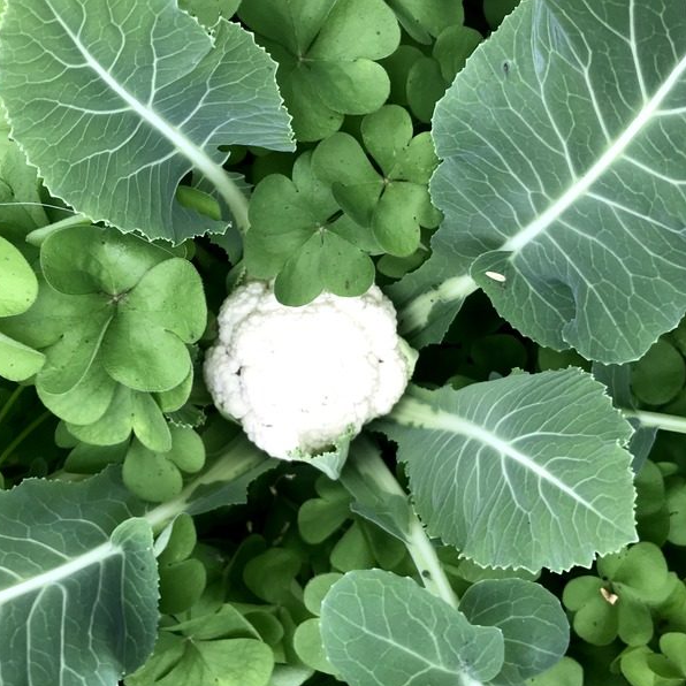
Q: How wide is the leaf stem at (414, 526), for grasping purposes?
A: 0.8 centimetres.
Q: Which one is more distant from the lens: the large green leaf at (130, 96) or the leaf stem at (414, 526)?
[A] the large green leaf
[B] the leaf stem
A: B
Q: Need depth of the cauliflower from the camera.
[A] 45.8 centimetres
[B] 28.6 centimetres
[C] 17.9 centimetres
A: A
Q: I'm curious how long the cauliflower is.
[A] 6.5 centimetres
[B] 4.6 centimetres
[C] 9.3 centimetres
A: A
Q: In the real world, how wide is the clover leaf at (113, 333)?
[A] 5.5 centimetres
[B] 3.0 centimetres
A: A
Q: What is the distance between the camera and the clover leaf at (113, 333)?
[A] 21.4 centimetres
[B] 41.2 centimetres
A: B
